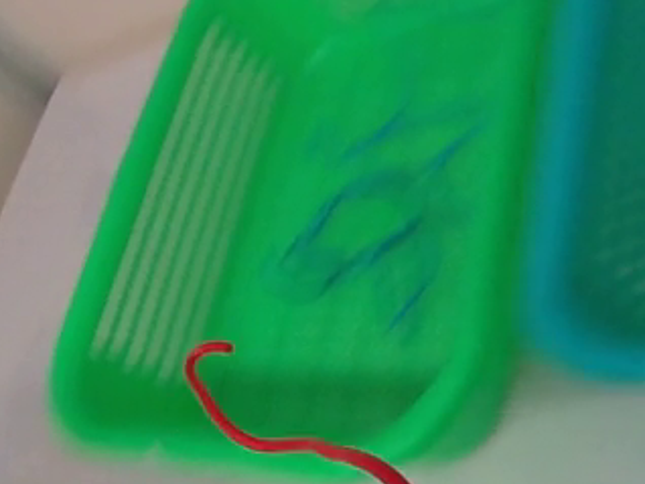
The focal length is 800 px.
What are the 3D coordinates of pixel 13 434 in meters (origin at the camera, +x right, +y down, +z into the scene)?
(-0.244, 0.152, 0.599)

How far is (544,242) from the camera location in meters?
0.286

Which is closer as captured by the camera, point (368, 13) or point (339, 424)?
point (339, 424)

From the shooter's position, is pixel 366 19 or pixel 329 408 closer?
pixel 329 408

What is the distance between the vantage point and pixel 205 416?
46.5 cm

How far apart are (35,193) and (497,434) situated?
22.34 inches

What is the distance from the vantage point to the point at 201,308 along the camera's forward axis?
50.3cm

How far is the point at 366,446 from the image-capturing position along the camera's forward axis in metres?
0.297

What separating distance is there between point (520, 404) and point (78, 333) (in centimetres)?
24.2

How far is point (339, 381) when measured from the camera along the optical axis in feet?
1.428

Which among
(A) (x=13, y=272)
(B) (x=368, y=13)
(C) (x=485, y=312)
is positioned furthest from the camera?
(A) (x=13, y=272)

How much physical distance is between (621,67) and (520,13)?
0.052m

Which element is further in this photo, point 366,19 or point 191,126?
point 366,19

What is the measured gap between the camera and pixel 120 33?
0.805 m

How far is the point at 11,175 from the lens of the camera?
88.3cm

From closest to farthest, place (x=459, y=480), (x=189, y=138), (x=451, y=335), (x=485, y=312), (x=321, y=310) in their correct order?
(x=485, y=312) → (x=459, y=480) → (x=451, y=335) → (x=321, y=310) → (x=189, y=138)

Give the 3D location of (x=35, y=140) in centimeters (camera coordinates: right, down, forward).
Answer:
(-30.9, -10.9, 84.0)

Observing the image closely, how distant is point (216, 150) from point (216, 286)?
9.2cm

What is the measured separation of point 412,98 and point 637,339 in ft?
0.948

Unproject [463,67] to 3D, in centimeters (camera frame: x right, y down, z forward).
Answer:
(8.4, -10.5, 50.4)

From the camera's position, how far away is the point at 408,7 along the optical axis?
1.808 feet

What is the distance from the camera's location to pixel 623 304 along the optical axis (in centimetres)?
29.5

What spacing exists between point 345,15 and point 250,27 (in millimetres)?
68
